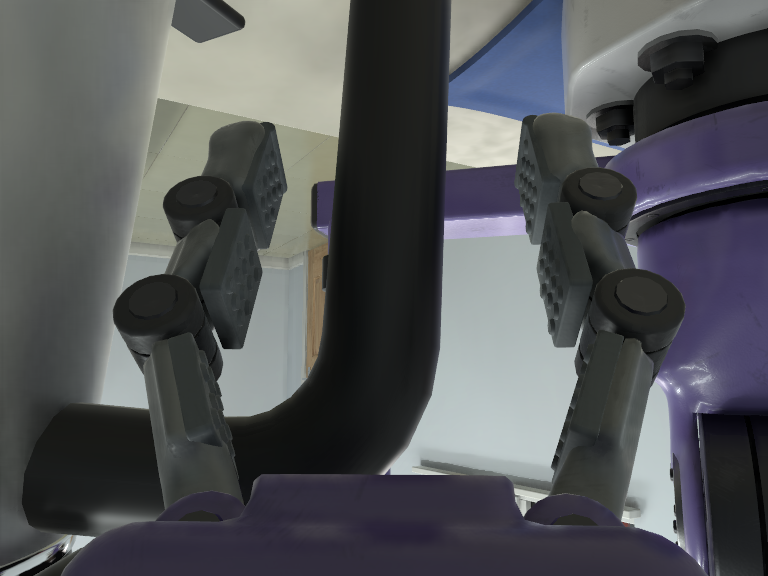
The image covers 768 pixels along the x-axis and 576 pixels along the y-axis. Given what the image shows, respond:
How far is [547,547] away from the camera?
5.7 centimetres

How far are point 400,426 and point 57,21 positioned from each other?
0.303 ft

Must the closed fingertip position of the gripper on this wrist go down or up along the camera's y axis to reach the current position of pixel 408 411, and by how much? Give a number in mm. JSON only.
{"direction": "down", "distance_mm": 44}

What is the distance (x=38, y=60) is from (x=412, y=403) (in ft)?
0.285

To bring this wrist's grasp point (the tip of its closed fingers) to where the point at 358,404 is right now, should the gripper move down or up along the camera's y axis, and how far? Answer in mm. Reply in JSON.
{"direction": "down", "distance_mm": 42}

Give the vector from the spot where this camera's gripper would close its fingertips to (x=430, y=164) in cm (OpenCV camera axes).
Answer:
(0.6, -0.3, -0.6)

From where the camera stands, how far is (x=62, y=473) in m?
0.107

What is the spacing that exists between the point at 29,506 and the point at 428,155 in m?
0.096

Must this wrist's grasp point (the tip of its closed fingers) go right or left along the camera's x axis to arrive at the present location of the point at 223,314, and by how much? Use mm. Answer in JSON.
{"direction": "left", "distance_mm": 30}

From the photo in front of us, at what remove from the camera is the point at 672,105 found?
0.745 feet

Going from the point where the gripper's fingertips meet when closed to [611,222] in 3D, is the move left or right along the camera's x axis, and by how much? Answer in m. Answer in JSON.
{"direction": "right", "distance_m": 0.036}

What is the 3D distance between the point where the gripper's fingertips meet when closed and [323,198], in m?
0.173

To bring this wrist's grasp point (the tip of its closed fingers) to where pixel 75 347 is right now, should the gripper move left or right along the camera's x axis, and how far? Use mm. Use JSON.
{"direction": "left", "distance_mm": 61}

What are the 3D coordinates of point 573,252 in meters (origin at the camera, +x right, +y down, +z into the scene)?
(0.030, -0.006, 0.100)

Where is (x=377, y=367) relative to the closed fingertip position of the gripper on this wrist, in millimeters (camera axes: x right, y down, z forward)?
(-4, 36, -16)

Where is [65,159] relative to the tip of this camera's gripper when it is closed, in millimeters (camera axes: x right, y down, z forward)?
(-59, -1, -19)

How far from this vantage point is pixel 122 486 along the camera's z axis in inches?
4.23

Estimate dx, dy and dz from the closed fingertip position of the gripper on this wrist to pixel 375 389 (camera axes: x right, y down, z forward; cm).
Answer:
(-0.4, 4.0, -1.7)

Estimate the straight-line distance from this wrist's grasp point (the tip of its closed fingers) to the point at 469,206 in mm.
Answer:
155

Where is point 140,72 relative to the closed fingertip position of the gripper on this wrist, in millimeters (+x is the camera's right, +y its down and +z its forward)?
(-55, -24, 4)
